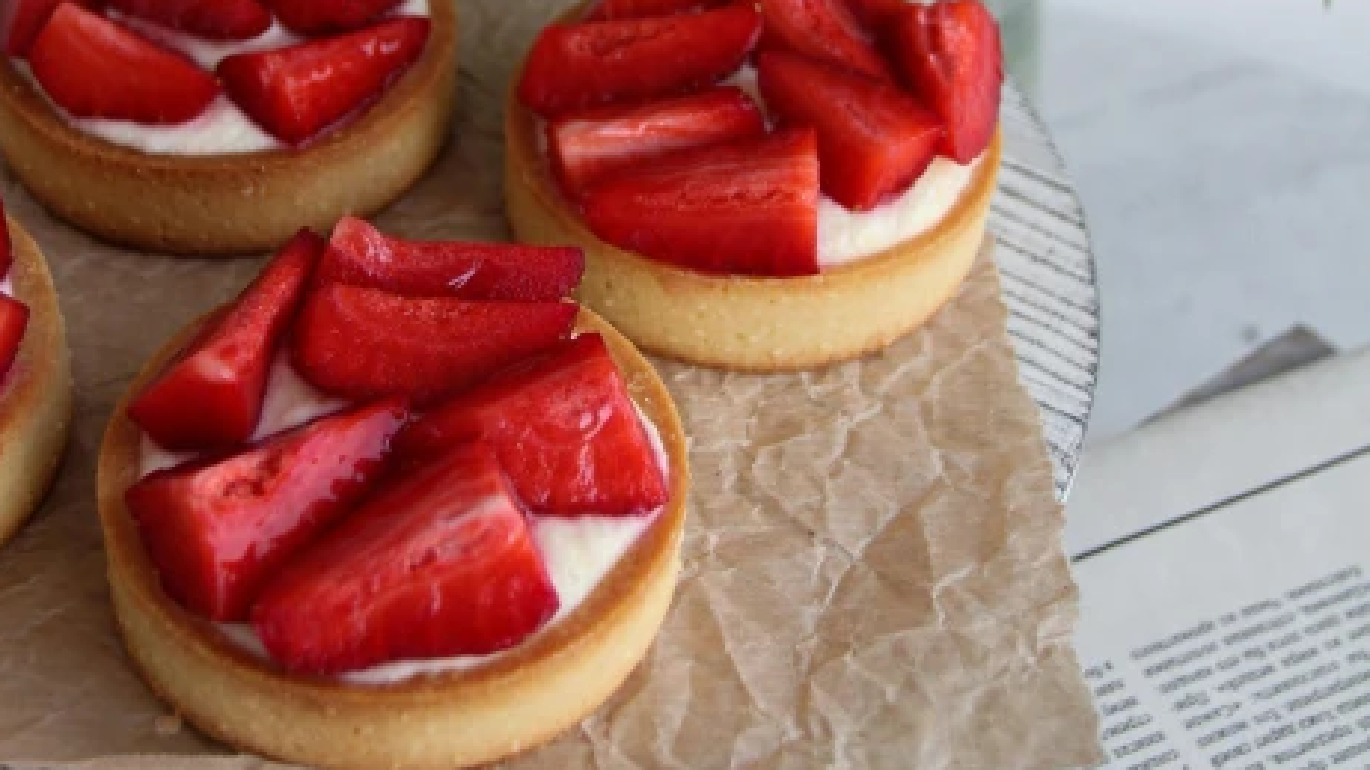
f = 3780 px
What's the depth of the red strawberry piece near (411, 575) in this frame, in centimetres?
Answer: 56.2
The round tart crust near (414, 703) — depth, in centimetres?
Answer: 56.3
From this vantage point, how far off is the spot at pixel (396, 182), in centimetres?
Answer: 69.4
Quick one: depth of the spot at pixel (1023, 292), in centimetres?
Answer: 67.6
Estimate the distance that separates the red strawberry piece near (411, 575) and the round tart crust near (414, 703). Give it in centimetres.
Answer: 1.9
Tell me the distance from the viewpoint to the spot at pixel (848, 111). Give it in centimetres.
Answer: 64.8
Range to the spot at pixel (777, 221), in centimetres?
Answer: 63.8
